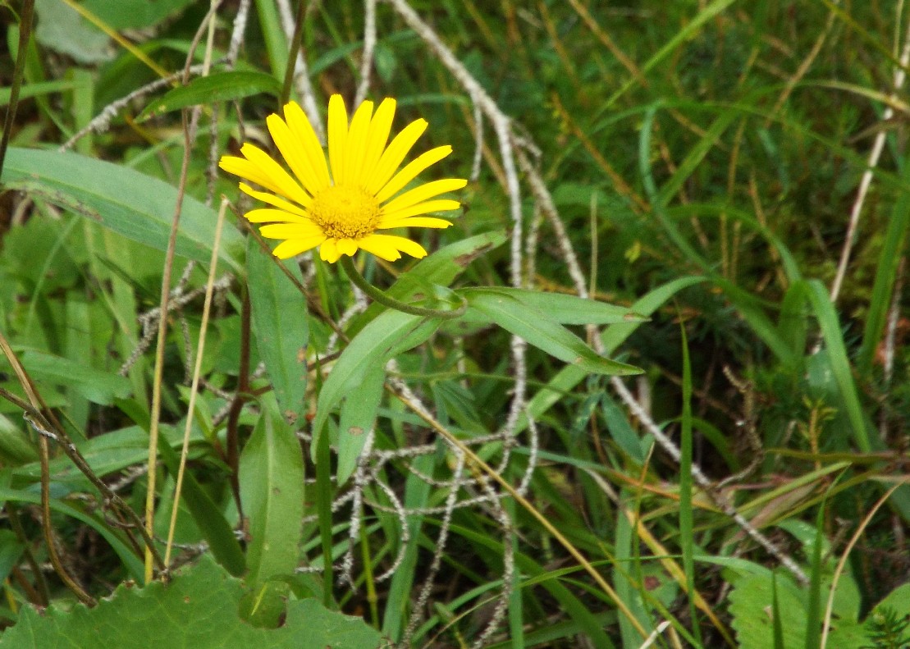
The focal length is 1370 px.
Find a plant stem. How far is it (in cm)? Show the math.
Location: (390, 299)
Edge pixels: (339, 263), (459, 317)
Size in the image = √((459 − 339)² + (317 − 263)²) = 132 px
Physical size ≈ 2.7 cm
Distance = focal length × physical size / size in the image = 1370 × 2.7 / 132 = 28.0 cm
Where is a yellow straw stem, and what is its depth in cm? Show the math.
Location: (194, 382)
Edge pixels: (165, 565), (222, 197)
Size in the image = √((222 − 165)² + (565 − 197)²) = 372 px
Physical size ≈ 8.1 cm
Distance = focal length × physical size / size in the image = 1370 × 8.1 / 372 = 29.8 cm
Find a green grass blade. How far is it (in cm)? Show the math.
Location: (688, 482)
Edge pixels: (683, 323), (699, 642)
Size in the image = √((699 − 683)² + (642 − 323)²) = 319 px
Physical size ≈ 7.1 cm
Distance = focal length × physical size / size in the image = 1370 × 7.1 / 319 = 30.5 cm
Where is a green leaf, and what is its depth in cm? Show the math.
Location: (272, 494)
Edge pixels: (272, 396), (272, 576)
Size in the image = 576 − 396 = 180 px
Physical size ≈ 4.0 cm
Distance = focal length × physical size / size in the image = 1370 × 4.0 / 180 = 30.4 cm
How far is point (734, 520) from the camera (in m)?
0.344
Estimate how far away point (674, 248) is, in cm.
39.6
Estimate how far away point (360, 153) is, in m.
0.300
